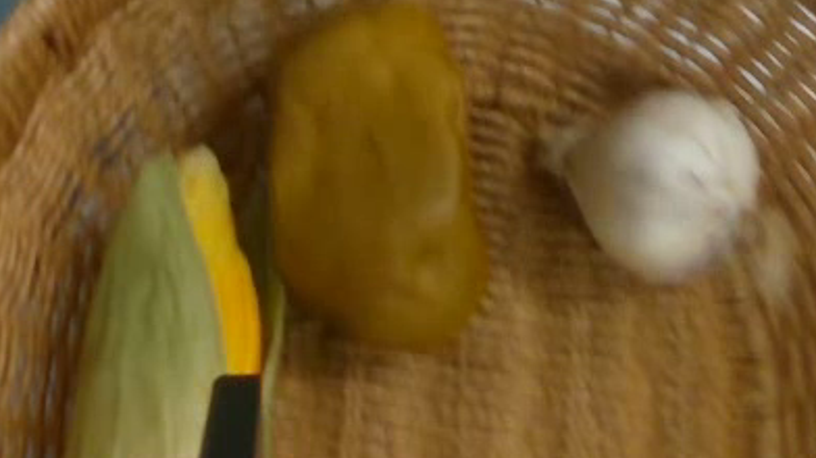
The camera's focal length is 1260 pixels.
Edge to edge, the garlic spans 47 mm.
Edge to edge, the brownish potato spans 50 mm.
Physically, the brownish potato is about 88 mm in length.
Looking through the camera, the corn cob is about 287 mm away.
